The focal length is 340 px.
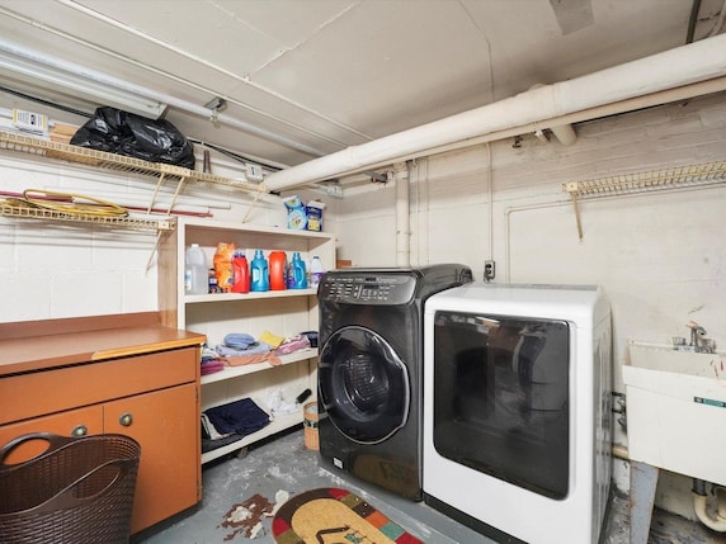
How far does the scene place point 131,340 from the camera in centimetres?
161

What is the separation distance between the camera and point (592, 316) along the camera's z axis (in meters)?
1.24

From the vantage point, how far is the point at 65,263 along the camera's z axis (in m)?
1.83

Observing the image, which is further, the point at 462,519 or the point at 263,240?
the point at 263,240

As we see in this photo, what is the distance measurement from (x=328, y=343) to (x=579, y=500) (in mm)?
1314

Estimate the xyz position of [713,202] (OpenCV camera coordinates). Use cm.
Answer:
(170, -34, 164)

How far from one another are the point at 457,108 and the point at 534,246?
985 mm

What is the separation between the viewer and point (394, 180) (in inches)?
112

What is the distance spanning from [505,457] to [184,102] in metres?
2.33

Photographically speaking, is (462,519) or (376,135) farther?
(376,135)

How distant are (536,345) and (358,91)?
153cm

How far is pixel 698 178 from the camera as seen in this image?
1.65 m

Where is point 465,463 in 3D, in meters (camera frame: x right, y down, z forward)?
(0.46, 0.86, 1.52)

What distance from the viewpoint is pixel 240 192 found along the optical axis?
8.53 ft

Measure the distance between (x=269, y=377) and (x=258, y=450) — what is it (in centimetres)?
57

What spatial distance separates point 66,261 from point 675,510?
3.45 m

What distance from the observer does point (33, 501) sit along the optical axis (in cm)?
129

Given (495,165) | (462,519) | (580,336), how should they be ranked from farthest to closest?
1. (495,165)
2. (462,519)
3. (580,336)

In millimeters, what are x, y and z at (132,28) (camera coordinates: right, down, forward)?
(-913, -965, 1336)

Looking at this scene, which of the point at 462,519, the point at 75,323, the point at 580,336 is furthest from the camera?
the point at 75,323

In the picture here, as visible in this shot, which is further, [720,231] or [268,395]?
[268,395]

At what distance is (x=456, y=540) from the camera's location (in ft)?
5.12

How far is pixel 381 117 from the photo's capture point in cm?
212
